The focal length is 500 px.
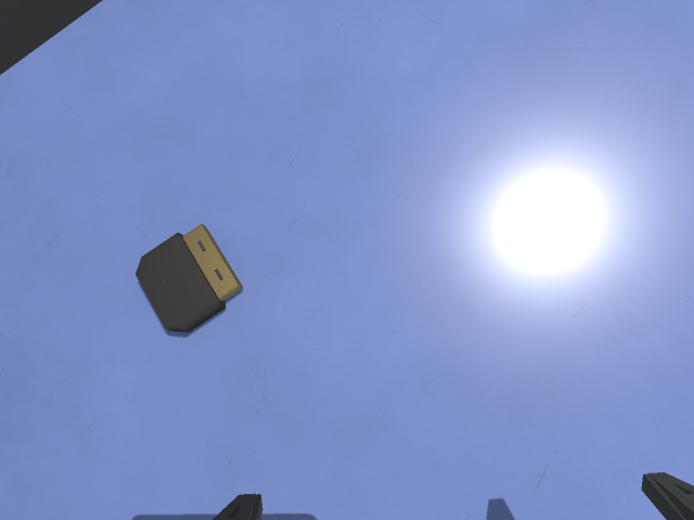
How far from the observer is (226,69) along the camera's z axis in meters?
0.24

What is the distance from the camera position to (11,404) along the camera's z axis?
221mm

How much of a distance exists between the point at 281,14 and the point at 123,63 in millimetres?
83

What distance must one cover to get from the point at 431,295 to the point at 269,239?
75mm

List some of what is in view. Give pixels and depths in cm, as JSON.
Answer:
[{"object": "plug", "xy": [187, 280], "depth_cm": 21.1}]

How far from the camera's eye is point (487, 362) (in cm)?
19.9

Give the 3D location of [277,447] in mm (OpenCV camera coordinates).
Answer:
(-29, 77, 203)

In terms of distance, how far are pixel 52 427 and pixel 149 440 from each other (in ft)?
0.15

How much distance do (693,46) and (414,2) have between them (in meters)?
0.12

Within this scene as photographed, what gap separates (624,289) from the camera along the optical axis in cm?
19.8

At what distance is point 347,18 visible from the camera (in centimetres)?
23.7

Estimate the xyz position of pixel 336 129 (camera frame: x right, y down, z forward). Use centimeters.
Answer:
(-0.5, -6.0, 22.7)

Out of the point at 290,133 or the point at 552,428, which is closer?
the point at 552,428

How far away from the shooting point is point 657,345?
0.632 ft

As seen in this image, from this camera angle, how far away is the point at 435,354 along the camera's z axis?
0.20 m

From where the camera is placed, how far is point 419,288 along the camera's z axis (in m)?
0.21

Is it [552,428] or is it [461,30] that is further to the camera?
[461,30]
